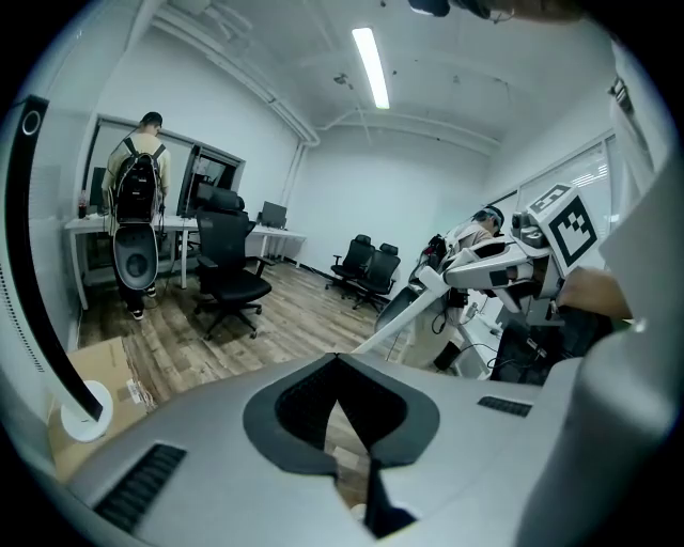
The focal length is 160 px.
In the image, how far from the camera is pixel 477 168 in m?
2.279

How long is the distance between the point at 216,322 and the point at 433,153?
14.196ft

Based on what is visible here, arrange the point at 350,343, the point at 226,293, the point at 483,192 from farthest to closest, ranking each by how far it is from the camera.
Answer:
the point at 483,192 > the point at 350,343 > the point at 226,293

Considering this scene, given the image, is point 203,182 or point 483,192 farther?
point 483,192

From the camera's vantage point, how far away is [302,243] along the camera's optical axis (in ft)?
12.312

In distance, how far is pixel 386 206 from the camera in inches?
118.82

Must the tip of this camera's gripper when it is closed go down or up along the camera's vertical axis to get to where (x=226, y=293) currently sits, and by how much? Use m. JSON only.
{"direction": "down", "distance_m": 0.078}

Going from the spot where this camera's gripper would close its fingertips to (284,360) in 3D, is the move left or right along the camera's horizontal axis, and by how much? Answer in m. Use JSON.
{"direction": "left", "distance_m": 0.484}

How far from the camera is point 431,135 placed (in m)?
2.352

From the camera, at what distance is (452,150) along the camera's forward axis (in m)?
2.391

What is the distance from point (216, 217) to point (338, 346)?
5.654 feet

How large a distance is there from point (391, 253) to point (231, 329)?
280.0 cm

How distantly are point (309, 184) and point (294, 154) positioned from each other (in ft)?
2.615

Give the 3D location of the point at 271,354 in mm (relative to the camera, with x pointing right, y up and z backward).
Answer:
(-592, -668, -1234)

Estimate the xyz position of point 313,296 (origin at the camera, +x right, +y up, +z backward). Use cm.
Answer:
(-45.9, -34.1, -261.2)

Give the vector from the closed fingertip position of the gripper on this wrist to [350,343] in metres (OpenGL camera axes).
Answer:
(0.085, -0.706, -1.616)

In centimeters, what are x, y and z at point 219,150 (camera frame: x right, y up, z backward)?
(-187.7, 193.9, -175.3)

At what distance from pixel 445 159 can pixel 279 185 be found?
3.502 meters

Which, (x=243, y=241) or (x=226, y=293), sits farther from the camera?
(x=243, y=241)

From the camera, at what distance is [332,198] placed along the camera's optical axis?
3.359 metres

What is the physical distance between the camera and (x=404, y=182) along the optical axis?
2.829 meters

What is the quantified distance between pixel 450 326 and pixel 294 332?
1439 millimetres

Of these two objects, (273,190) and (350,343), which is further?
(273,190)

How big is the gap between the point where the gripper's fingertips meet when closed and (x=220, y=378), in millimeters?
1284

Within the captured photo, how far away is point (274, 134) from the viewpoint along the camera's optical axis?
2.416 m

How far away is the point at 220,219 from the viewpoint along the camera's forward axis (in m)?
1.229

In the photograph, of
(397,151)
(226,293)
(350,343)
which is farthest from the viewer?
(397,151)
